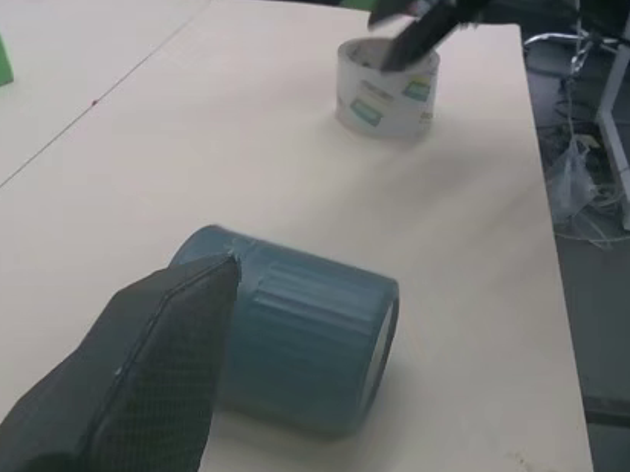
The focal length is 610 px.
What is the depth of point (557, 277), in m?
0.384
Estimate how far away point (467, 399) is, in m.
0.304
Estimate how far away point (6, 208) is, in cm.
40.5
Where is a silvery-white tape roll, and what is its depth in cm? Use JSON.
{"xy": [386, 106], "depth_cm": 49.4}
